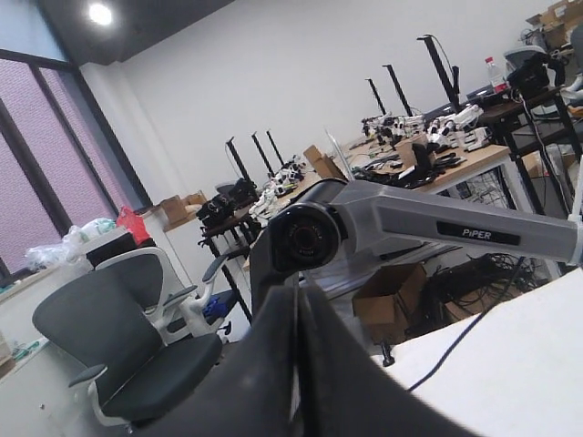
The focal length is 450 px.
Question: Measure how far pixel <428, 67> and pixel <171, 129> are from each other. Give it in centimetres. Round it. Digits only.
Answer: 300

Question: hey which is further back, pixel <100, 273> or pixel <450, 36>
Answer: pixel <450, 36>

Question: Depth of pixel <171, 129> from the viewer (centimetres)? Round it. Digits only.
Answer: 535

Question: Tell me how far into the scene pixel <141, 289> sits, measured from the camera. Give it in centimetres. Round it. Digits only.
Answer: 253

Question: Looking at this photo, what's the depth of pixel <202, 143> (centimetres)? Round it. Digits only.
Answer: 529

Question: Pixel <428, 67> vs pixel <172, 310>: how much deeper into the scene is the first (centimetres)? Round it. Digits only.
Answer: 217

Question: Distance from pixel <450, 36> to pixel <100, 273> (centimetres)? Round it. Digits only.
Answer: 399

